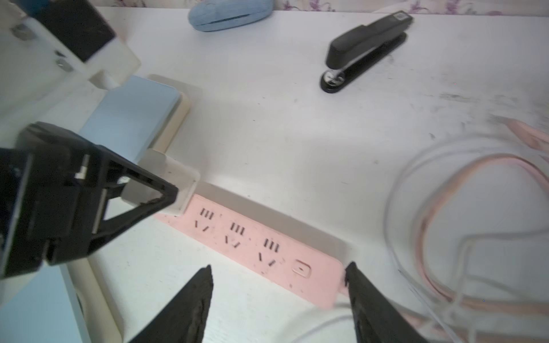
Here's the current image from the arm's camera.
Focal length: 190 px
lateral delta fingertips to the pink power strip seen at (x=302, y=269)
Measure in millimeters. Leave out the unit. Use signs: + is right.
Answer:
+25
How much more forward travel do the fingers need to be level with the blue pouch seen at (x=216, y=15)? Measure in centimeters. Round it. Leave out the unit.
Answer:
36
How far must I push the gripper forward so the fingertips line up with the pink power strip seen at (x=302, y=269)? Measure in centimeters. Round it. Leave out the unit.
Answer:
7
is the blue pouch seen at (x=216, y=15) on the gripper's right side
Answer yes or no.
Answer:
no
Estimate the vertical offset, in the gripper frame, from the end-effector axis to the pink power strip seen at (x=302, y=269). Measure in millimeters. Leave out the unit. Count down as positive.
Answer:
+81
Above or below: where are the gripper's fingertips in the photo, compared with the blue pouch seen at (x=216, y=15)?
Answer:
below
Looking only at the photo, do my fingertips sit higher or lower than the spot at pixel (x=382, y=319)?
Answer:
higher
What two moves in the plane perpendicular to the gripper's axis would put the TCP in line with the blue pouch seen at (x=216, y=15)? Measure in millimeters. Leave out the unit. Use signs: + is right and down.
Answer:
-112, -167
